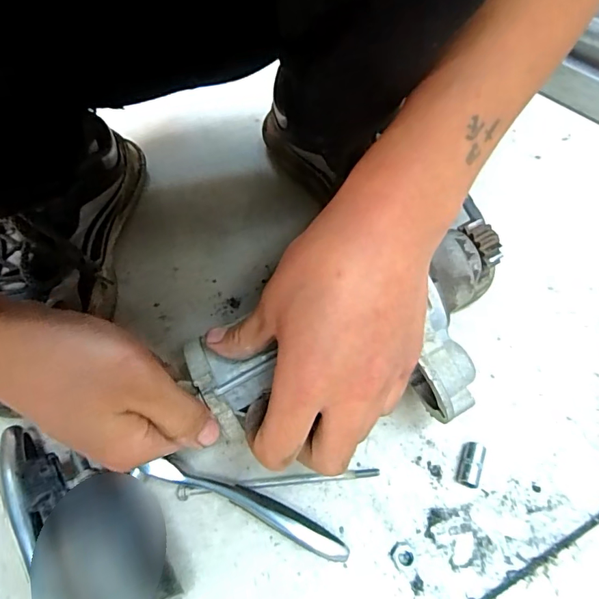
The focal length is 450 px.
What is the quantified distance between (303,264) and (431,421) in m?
0.162

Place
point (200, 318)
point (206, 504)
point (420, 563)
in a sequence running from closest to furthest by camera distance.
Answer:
point (420, 563) < point (206, 504) < point (200, 318)

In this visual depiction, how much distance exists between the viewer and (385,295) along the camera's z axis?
0.194 m

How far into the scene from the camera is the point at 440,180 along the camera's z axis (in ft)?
0.622

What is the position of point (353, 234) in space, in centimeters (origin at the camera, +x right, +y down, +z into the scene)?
(2.3, -2.8, 19.2)

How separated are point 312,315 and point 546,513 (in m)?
0.197

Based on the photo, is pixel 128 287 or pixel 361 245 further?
pixel 128 287

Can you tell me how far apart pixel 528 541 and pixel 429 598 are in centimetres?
6.6

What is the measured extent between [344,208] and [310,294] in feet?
0.133

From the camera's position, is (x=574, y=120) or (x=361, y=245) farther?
(x=574, y=120)

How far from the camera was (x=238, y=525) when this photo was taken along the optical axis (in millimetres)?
273

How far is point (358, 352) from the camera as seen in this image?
19.1 centimetres

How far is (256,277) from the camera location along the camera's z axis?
37.3 centimetres

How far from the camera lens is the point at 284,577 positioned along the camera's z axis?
0.844 ft

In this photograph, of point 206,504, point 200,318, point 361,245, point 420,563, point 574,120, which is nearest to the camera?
point 361,245

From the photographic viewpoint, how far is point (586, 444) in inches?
11.16

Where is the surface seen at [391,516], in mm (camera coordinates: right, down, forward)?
(55, 130, 269)

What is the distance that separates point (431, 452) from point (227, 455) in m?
0.133

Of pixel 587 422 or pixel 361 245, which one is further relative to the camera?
pixel 587 422

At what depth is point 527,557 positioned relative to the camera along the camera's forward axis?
0.253 meters

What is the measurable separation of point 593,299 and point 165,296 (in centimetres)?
33.5

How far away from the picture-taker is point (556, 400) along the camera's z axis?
0.299m

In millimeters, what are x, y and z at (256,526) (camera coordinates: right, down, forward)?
(-26, 138, 272)
